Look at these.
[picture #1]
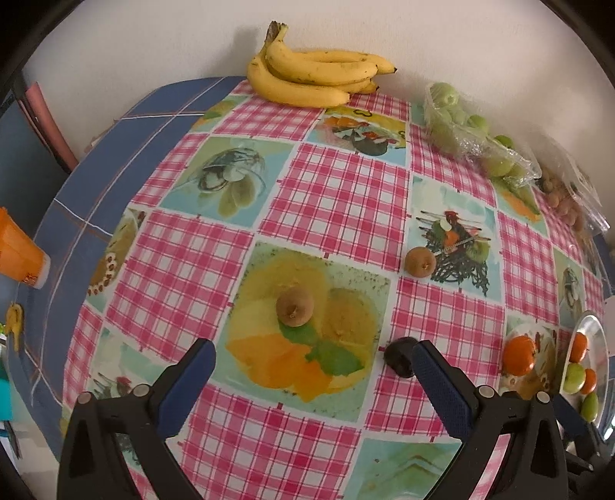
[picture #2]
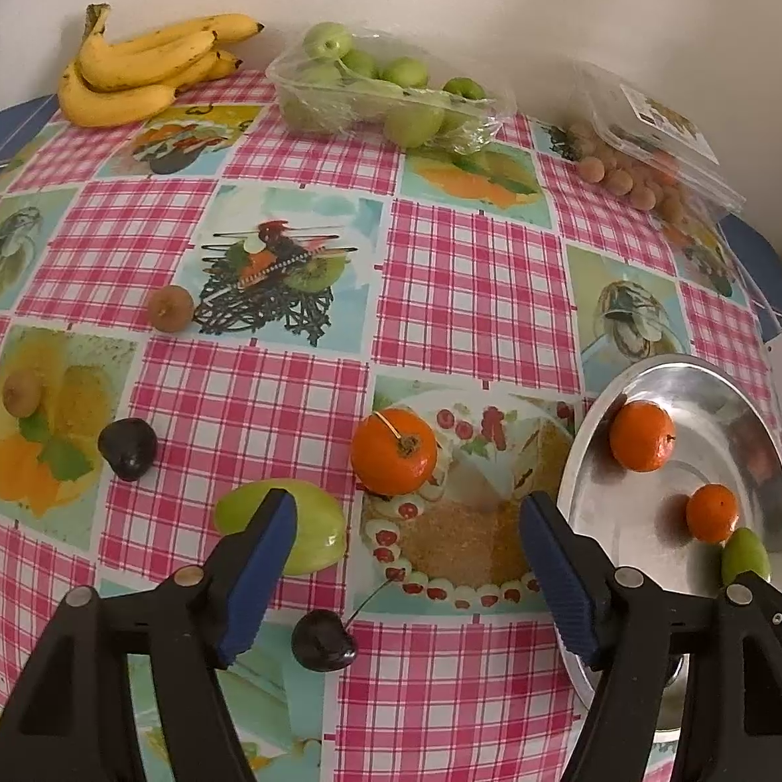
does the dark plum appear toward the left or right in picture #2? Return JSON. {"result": "left"}
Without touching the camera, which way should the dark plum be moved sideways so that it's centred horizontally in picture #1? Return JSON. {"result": "left"}
